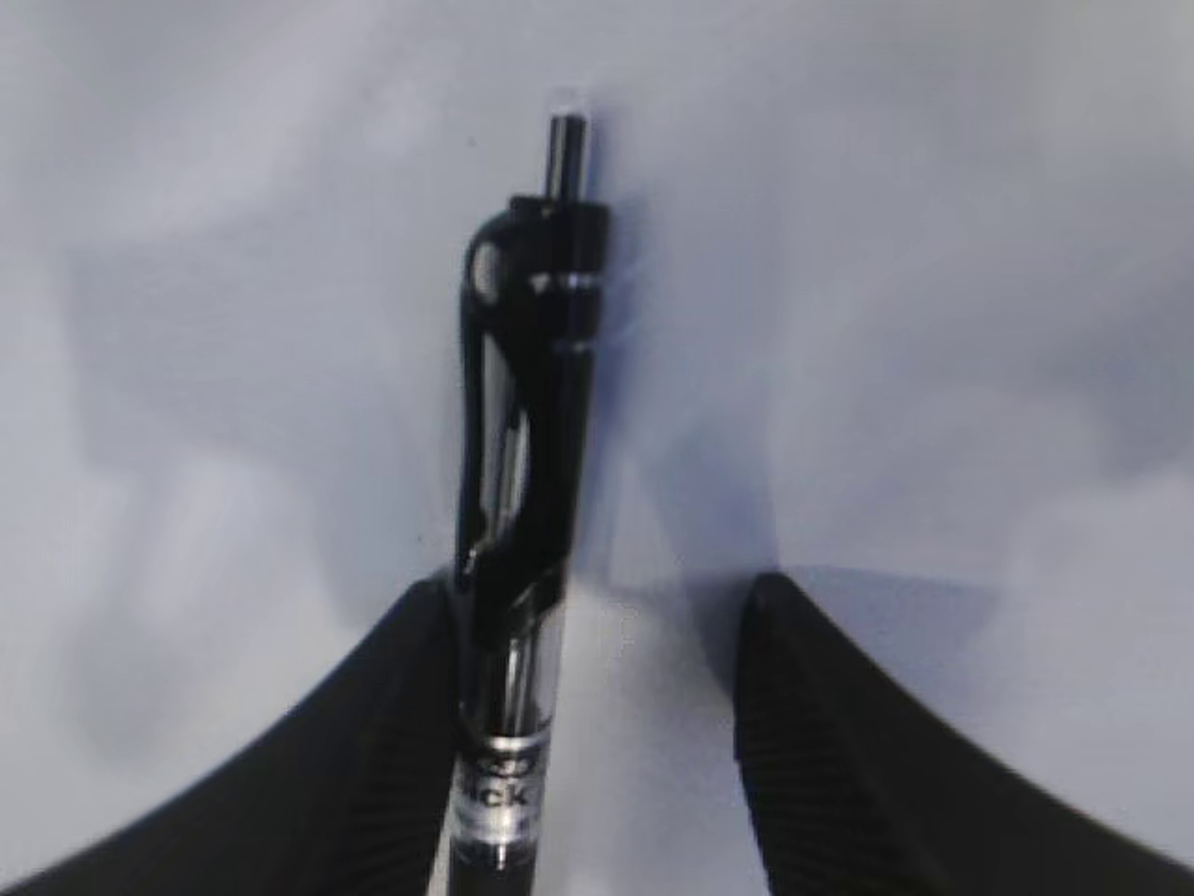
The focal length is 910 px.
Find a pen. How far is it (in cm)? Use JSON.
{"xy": [532, 262], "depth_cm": 10.3}
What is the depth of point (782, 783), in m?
0.096
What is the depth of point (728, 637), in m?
0.123
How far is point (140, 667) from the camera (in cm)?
12.9
